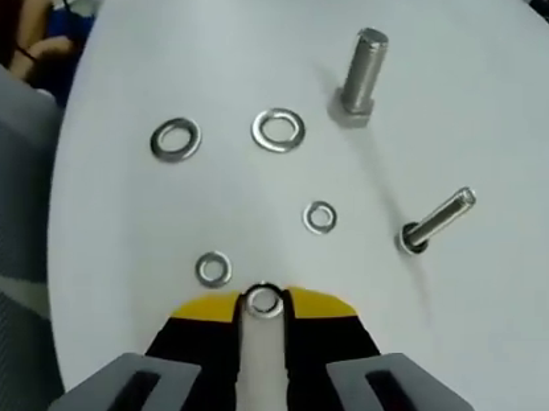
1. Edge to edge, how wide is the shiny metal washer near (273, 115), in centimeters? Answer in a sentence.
The width of the shiny metal washer near (273, 115) is 3.6 centimeters.
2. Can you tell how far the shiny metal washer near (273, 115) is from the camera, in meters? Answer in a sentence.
Relative to the camera, the shiny metal washer near (273, 115) sits at a depth of 0.194 meters.
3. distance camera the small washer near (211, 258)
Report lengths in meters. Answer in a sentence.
In camera coordinates, the small washer near (211, 258) has a depth of 0.144 meters.
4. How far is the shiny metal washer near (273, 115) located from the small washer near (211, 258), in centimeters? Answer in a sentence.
A straight line from the shiny metal washer near (273, 115) to the small washer near (211, 258) would be 10.5 centimeters long.
